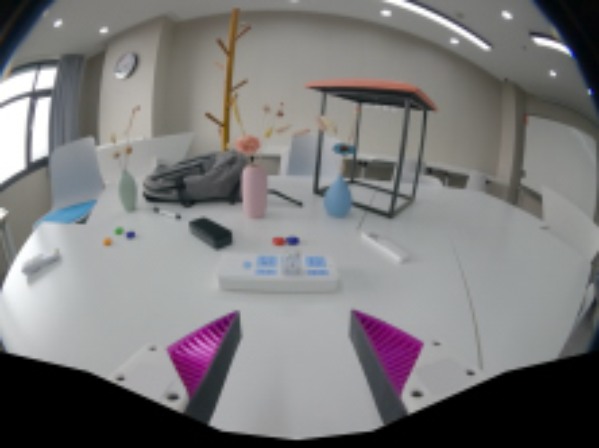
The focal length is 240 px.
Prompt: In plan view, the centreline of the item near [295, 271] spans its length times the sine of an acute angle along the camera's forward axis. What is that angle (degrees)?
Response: 4 degrees

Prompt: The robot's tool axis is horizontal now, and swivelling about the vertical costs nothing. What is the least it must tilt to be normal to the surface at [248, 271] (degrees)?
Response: 87 degrees

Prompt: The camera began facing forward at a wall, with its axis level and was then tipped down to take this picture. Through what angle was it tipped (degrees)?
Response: 23 degrees

